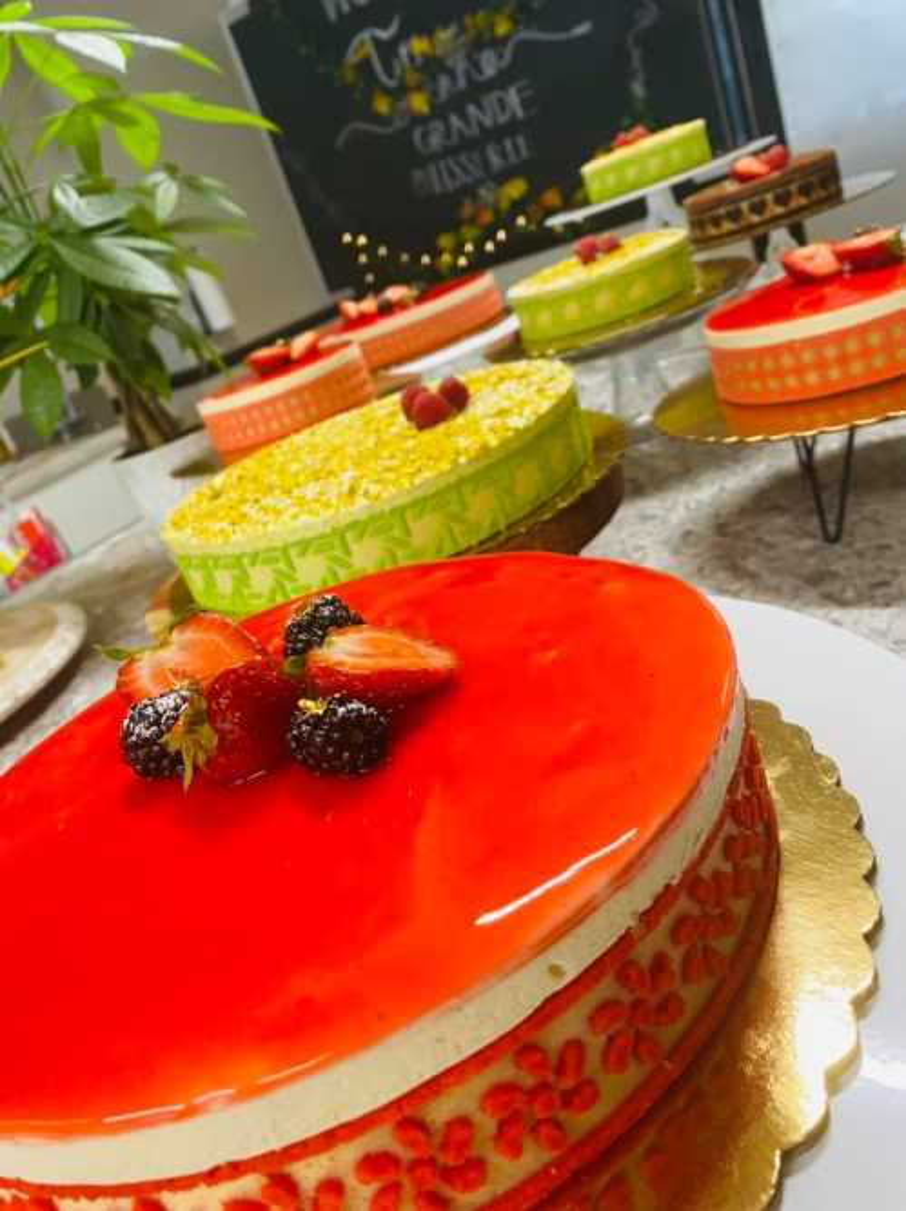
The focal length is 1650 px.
Input: camera to the green cake at (378, 489) distance pls
[A] 56.2 cm
[B] 33.2 cm
[C] 95.1 cm
[D] 19.6 cm
Output: [C]
Input: Which is further off, the surface at (897, 685) or the orange cake at (416, 318)?
[A] the surface at (897, 685)
[B] the orange cake at (416, 318)
Output: [B]
Input: From where this photo was taken, how far away is the gold cake stand at (527, 532)?
[A] 62.1 cm
[B] 93.9 cm
Output: [B]
Input: Q: distance between the gold cake stand at (527, 532) and the surface at (246, 719)?
[A] 75.1 cm
[B] 47.0 cm
[C] 29.5 cm
Output: [C]
